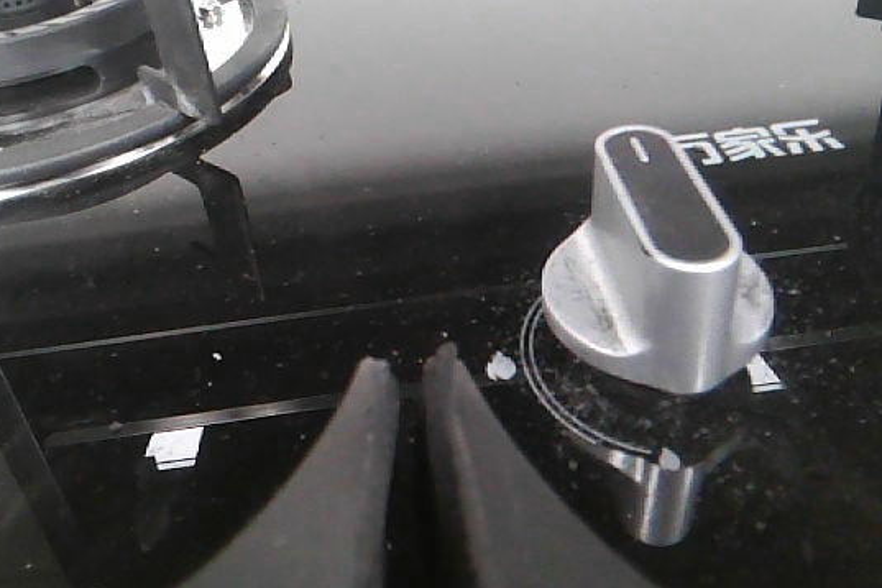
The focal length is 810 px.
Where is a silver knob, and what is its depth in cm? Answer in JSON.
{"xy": [659, 299], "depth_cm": 14.3}
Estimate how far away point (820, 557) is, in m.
0.132
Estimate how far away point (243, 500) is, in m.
0.150
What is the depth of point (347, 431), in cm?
9.0
